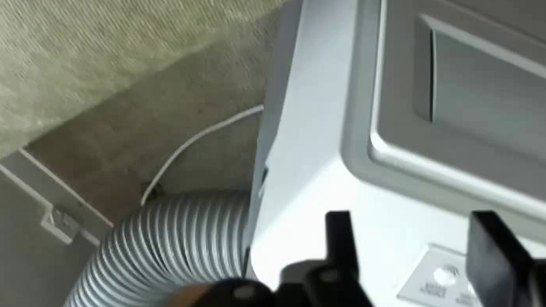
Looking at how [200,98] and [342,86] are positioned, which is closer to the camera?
[342,86]

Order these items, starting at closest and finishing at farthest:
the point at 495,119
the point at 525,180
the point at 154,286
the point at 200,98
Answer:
1. the point at 525,180
2. the point at 495,119
3. the point at 154,286
4. the point at 200,98

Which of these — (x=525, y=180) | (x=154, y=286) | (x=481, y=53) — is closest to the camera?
(x=525, y=180)

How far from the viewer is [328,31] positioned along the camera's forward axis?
44.5cm

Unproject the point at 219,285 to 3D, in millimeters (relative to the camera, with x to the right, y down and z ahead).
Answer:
(-11, 27, 120)

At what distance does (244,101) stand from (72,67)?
0.898 meters

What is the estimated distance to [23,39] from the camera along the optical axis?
41.6cm

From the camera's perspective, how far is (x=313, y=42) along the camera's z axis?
471 millimetres

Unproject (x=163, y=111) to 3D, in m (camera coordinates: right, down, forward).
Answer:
(-0.257, -0.097, 1.382)

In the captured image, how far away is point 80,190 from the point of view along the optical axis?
158.7 cm

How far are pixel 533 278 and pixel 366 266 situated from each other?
0.233 meters

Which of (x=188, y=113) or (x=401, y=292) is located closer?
(x=401, y=292)

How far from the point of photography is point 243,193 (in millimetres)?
751

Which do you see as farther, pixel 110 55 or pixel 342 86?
pixel 110 55

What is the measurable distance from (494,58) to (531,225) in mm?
136

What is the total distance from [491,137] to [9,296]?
119.8 centimetres

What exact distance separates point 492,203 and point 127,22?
0.271m

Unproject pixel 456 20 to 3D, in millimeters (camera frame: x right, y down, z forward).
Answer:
(136, -98, 422)

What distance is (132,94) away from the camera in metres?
1.360

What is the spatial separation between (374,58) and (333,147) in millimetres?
77

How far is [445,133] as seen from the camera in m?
0.343

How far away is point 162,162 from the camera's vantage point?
58.75 inches

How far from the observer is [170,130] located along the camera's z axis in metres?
1.420
